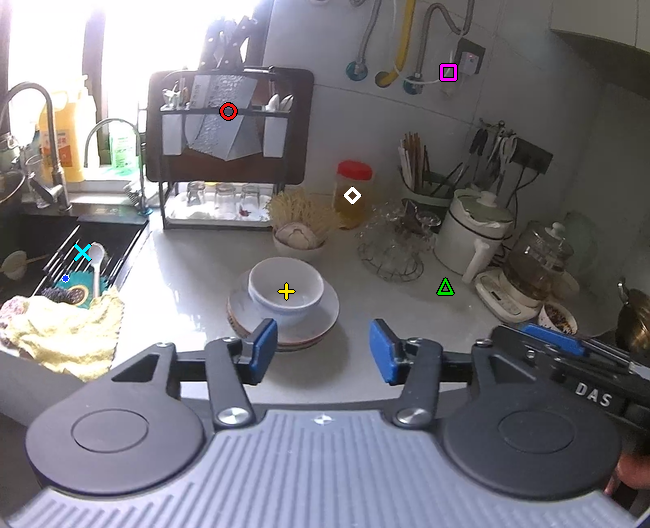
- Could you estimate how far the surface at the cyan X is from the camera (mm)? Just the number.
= 632
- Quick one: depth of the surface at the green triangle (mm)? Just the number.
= 702
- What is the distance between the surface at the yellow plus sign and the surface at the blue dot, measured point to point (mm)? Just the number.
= 580
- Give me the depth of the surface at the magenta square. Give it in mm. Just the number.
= 677
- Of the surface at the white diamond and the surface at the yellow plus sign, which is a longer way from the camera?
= surface at the white diamond
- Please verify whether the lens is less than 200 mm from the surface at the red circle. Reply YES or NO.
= NO
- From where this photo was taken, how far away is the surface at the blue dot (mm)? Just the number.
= 551
